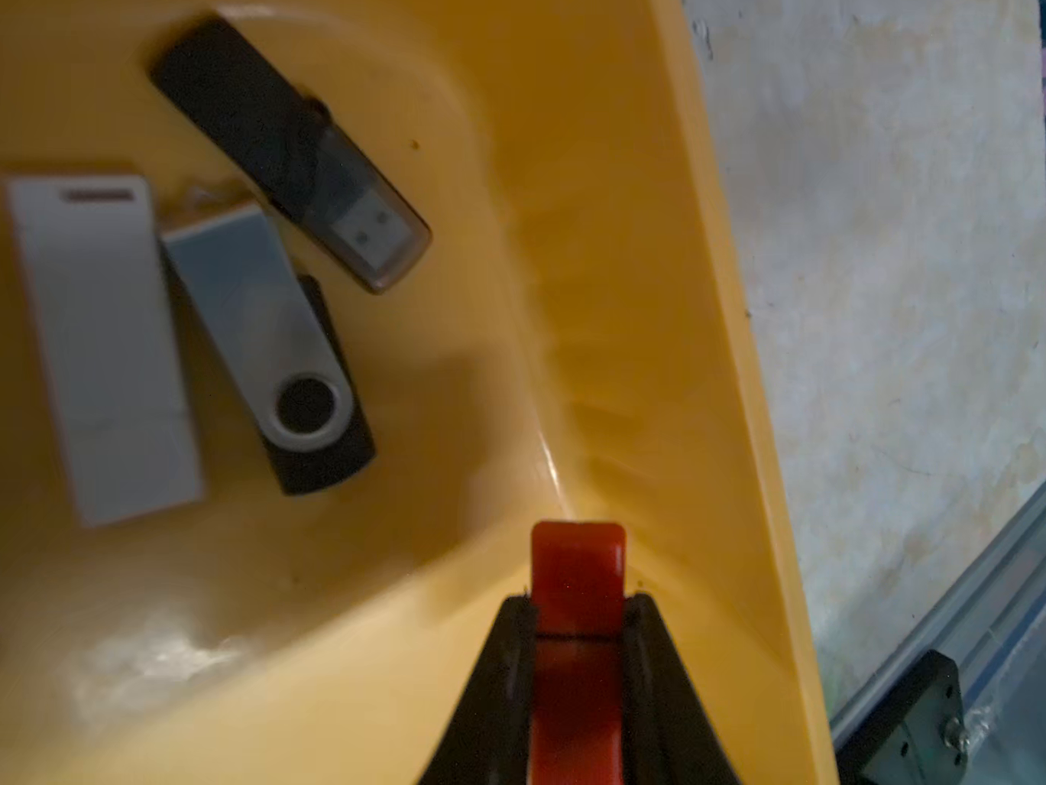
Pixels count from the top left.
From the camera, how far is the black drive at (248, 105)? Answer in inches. 3.8 inches.
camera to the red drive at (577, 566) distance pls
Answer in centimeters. 8.6 centimeters.
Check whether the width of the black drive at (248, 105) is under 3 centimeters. Yep.
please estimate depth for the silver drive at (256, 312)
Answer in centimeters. 9.7 centimeters.
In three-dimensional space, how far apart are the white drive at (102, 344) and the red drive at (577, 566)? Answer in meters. 0.089 meters.
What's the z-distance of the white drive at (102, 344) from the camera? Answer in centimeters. 8.8 centimeters.
